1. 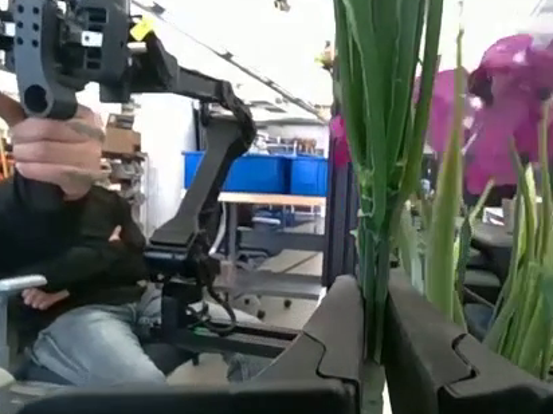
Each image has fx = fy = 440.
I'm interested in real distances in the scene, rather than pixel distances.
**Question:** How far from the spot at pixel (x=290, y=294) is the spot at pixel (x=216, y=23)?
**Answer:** 2.56 m

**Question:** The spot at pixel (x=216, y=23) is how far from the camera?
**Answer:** 3.93 m

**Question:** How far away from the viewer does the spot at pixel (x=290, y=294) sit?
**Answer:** 2.65 m

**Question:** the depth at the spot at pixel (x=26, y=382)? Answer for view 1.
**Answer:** 1.31 m

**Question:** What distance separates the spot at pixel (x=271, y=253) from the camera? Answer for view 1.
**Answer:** 3.05 m

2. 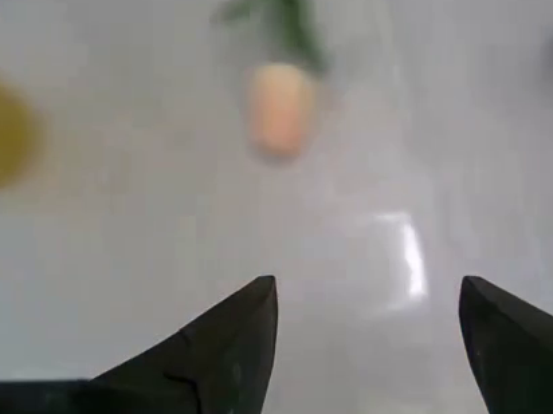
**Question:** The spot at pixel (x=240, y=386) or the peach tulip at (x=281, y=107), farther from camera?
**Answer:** The peach tulip at (x=281, y=107)

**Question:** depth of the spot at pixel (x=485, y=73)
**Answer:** 0.25 m

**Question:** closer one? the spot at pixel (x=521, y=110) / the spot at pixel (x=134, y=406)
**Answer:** The spot at pixel (x=134, y=406)

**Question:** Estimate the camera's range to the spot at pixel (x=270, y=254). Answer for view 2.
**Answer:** 0.23 m

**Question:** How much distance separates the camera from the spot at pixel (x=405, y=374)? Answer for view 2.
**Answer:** 0.21 m

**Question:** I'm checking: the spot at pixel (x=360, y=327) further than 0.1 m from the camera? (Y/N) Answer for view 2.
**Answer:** Y

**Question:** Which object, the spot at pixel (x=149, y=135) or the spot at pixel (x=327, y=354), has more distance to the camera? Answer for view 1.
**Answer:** The spot at pixel (x=149, y=135)

